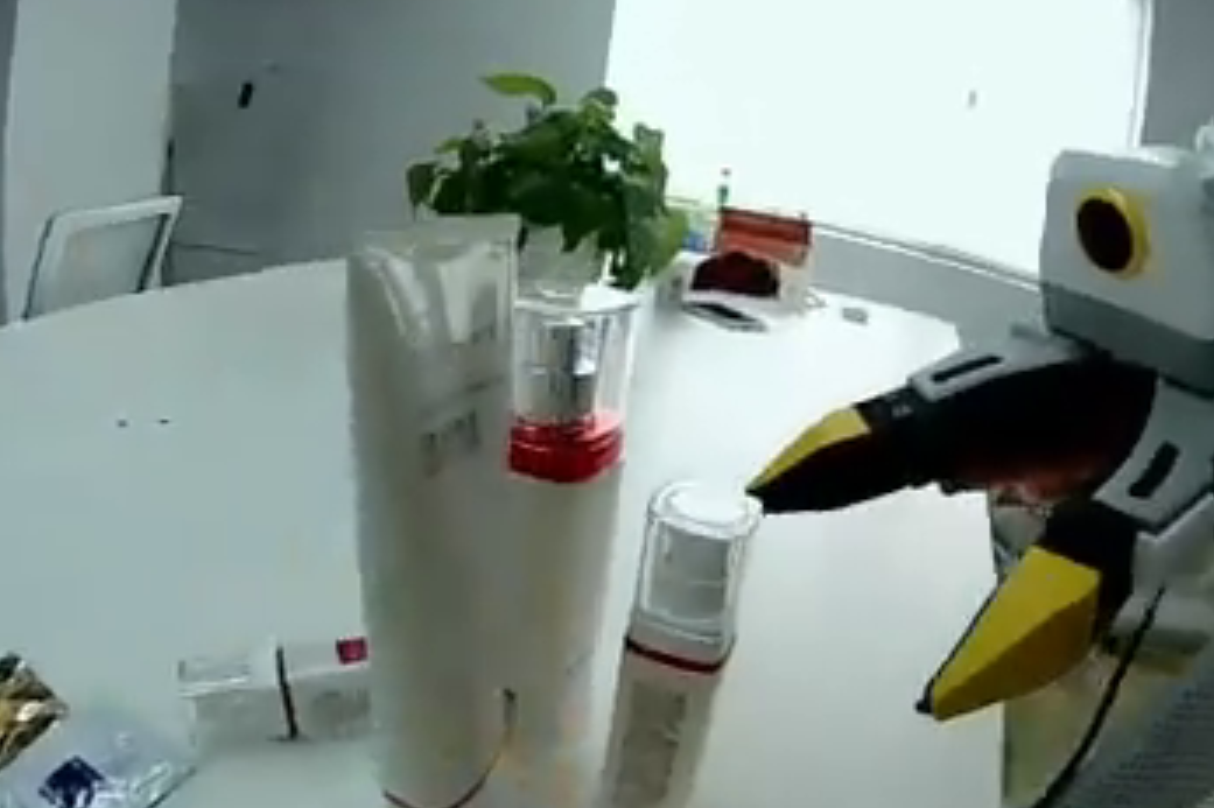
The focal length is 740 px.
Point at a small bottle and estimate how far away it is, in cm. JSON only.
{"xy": [694, 526], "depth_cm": 18.7}
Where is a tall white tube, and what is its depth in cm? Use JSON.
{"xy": [432, 288], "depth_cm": 14.1}
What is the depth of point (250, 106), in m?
2.727
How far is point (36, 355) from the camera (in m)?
0.646
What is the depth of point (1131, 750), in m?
0.221
